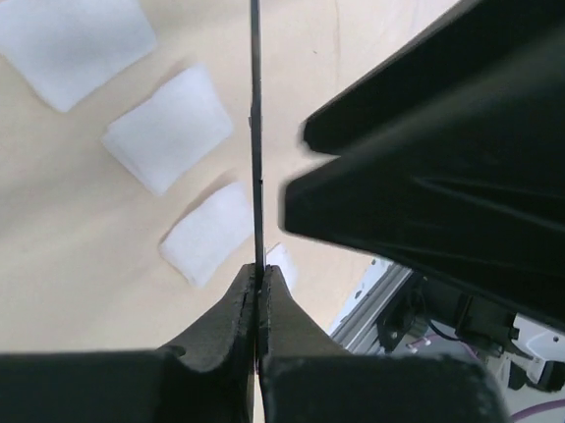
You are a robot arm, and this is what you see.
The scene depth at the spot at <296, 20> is 10.9 inches.
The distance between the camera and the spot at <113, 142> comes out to 7.9 inches.
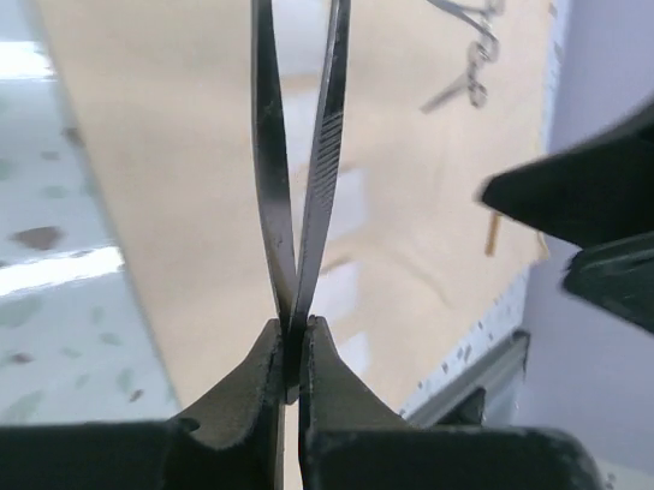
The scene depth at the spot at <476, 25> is 18.8 inches.
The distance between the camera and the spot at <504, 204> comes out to 8.2 inches.
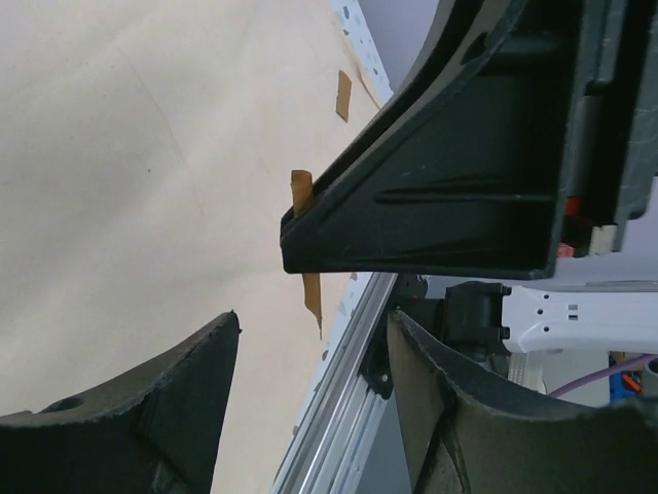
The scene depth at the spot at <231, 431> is 12.2 inches.
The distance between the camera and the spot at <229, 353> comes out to 5.2 inches.
